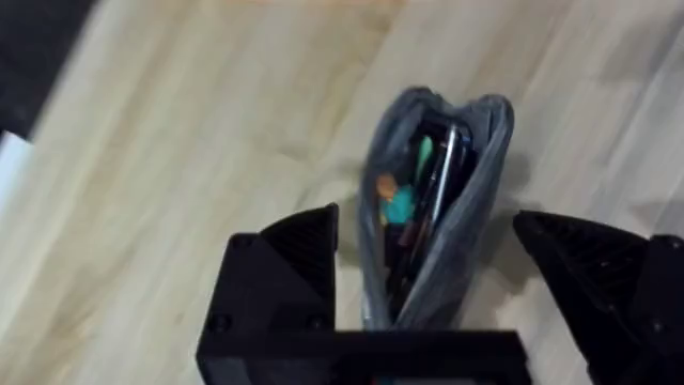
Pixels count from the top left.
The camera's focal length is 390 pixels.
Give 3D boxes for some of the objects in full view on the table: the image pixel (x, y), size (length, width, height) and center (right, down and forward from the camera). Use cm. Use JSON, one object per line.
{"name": "gray pencil case", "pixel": [434, 302], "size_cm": [18.9, 10.0, 9.4], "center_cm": [6.6, 1.1, 32.2]}

